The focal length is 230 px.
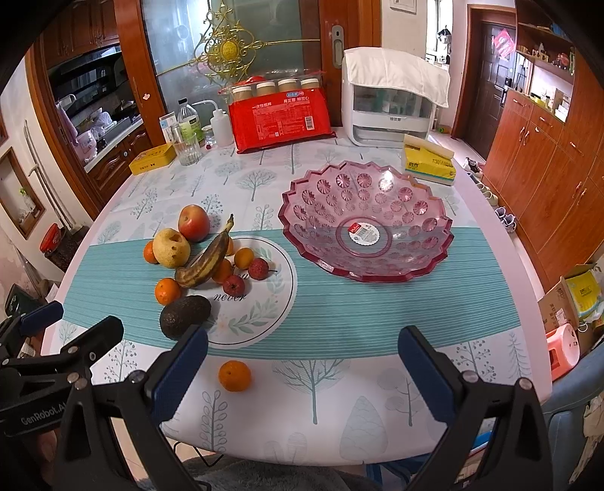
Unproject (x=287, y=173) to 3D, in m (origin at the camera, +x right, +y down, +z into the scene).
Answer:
(-0.037, -0.206, 0.525)

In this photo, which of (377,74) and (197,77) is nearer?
(377,74)

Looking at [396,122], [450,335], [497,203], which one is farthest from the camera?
[497,203]

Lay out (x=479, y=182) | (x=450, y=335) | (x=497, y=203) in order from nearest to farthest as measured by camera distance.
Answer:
(x=450, y=335), (x=497, y=203), (x=479, y=182)

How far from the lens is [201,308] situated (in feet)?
0.965

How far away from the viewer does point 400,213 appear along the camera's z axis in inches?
15.46

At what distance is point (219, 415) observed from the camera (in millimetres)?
231

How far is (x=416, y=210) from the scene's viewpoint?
37.3 cm

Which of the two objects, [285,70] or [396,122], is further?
[285,70]

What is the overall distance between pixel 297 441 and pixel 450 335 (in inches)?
9.85

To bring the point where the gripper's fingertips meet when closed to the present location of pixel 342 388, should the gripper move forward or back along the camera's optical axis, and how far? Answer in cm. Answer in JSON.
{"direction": "forward", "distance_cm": 12.0}

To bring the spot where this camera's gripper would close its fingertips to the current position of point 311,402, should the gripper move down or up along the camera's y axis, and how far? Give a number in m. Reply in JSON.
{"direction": "down", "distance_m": 0.136}

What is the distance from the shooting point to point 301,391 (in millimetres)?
251

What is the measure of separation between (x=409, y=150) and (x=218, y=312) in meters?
0.549

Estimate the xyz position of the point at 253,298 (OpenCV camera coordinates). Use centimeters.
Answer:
(-7.3, 5.7, 33.3)

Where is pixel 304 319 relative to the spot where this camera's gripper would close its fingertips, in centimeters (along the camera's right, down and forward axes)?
(0.1, 4.5, 18.0)

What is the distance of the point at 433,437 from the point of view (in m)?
0.189

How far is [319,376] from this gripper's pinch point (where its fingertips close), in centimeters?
17.1

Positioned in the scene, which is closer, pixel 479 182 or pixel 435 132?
pixel 479 182

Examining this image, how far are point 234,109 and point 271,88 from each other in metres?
0.122

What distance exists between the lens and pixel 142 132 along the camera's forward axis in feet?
4.501

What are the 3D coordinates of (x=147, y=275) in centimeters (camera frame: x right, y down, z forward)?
(-29.7, 3.0, 37.0)

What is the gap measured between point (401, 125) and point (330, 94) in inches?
10.60

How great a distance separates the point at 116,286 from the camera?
35.8 centimetres

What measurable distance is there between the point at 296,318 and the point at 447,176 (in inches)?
19.08

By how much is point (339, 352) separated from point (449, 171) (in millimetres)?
483

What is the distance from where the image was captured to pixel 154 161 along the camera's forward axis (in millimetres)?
626
